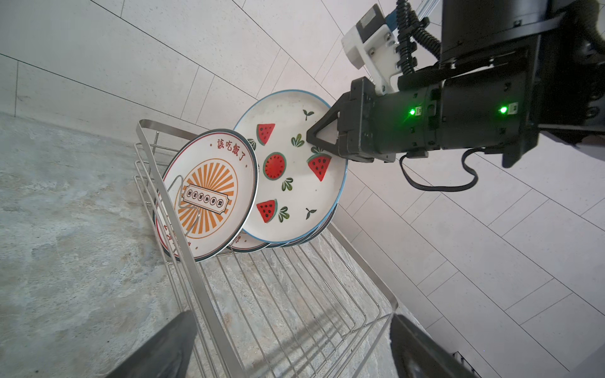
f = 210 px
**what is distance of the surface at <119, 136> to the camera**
Estimated at 0.45 m.

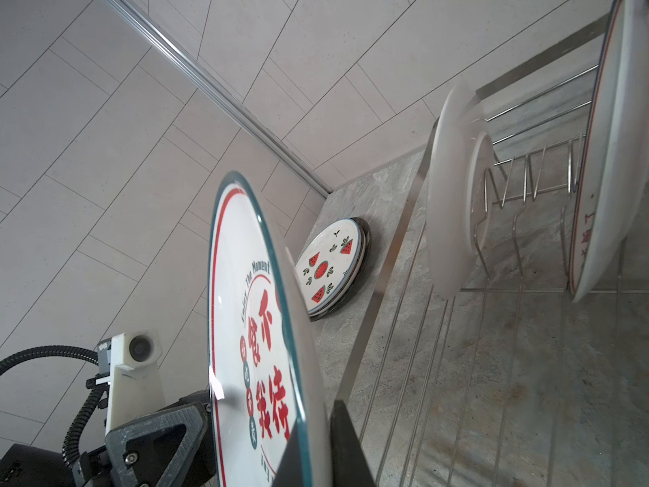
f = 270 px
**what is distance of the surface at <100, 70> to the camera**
Estimated at 0.62 m.

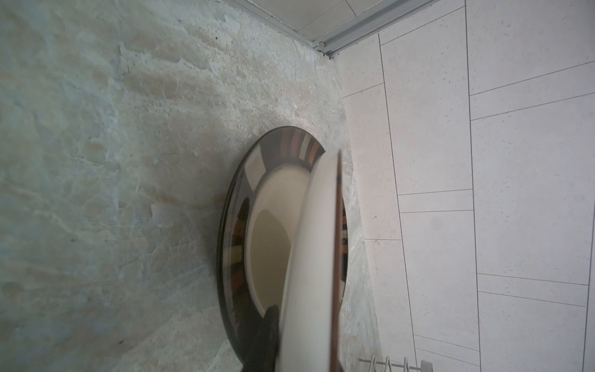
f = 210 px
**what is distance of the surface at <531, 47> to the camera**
Estimated at 0.30 m.

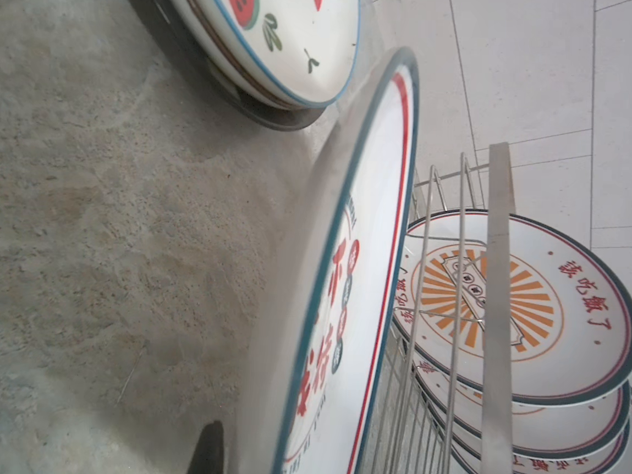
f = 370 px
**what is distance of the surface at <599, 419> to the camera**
Estimated at 0.39 m.

